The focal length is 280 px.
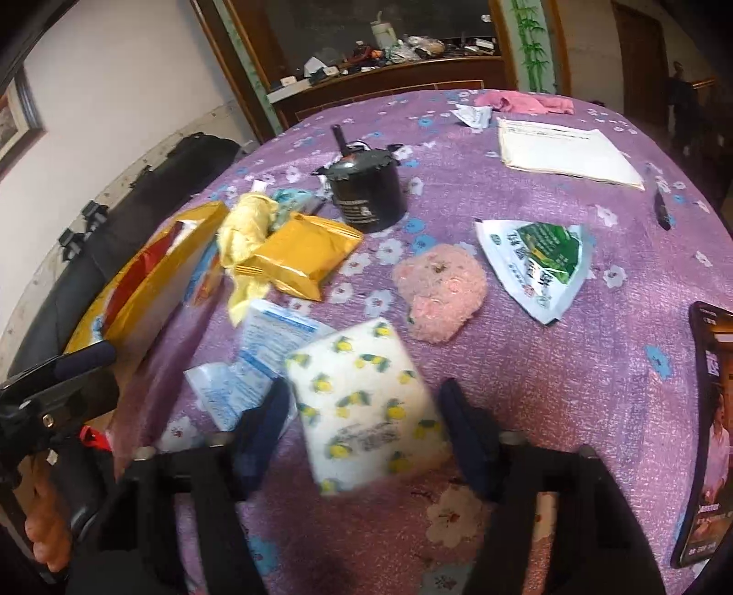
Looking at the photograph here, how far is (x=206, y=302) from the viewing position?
0.23m

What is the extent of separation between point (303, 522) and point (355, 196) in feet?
0.69

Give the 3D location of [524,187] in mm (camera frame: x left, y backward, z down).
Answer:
(-141, -204, -107)

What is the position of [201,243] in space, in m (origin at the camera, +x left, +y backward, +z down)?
(0.181, -0.268, -0.072)

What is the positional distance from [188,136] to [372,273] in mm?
1757

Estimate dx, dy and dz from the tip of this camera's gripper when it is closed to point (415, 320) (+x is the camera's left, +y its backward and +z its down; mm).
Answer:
(-24, -10, -30)

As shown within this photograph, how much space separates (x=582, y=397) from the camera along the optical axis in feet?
0.32

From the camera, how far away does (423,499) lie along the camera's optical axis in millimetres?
95

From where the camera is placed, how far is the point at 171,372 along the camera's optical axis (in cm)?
18.1

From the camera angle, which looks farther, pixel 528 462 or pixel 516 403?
pixel 516 403

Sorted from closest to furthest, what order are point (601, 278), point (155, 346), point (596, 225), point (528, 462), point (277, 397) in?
point (528, 462) → point (277, 397) → point (601, 278) → point (596, 225) → point (155, 346)

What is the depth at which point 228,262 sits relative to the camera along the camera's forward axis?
235 mm

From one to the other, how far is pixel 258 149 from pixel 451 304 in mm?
683

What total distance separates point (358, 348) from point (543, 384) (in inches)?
3.52

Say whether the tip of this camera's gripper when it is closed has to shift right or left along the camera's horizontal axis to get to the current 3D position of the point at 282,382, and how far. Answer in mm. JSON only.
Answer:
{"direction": "left", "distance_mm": 35}

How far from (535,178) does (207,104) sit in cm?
200.7

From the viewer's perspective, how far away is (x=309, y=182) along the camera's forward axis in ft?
1.12

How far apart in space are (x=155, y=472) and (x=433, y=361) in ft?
0.42

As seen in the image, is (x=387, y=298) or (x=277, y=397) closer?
(x=277, y=397)

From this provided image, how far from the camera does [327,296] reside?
0.631ft

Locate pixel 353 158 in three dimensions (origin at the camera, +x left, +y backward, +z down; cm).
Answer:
(1.0, -20.8, -12.3)

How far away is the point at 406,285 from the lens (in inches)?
6.09

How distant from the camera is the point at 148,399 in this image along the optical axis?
14.8 cm

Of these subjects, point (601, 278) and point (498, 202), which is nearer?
point (601, 278)

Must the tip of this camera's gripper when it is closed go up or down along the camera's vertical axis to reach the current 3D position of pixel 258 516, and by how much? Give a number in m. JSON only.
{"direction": "down", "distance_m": 0.064}

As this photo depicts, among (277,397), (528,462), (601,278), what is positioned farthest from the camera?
(601,278)

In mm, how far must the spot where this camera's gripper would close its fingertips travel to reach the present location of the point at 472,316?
67
